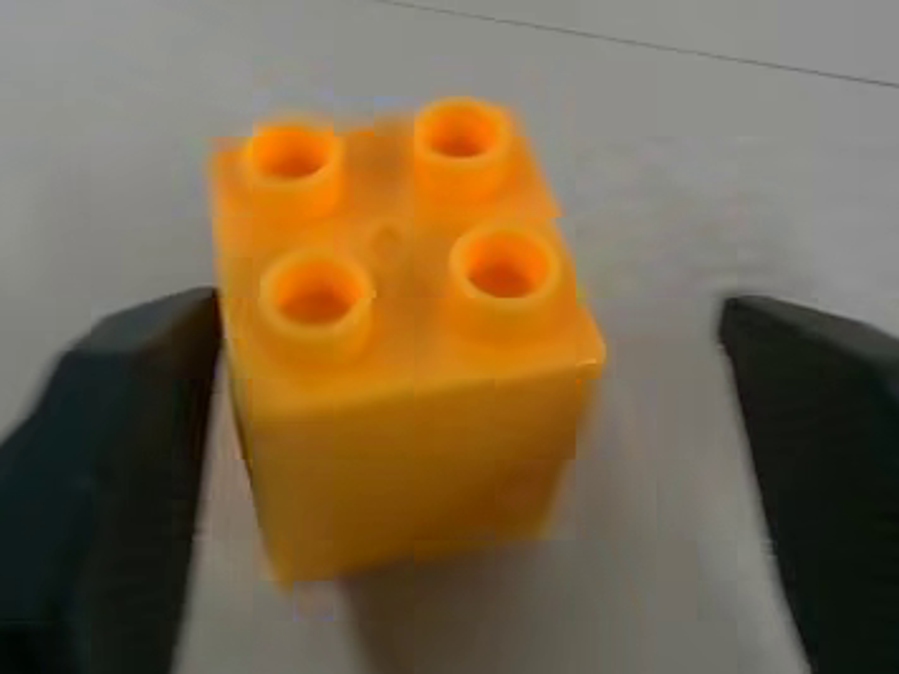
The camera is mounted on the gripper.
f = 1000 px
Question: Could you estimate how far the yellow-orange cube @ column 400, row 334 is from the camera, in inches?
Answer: roughly 3.4in

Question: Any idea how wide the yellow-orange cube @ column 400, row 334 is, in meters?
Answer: roughly 0.031m

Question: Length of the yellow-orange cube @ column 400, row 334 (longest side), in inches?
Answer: roughly 1.8in

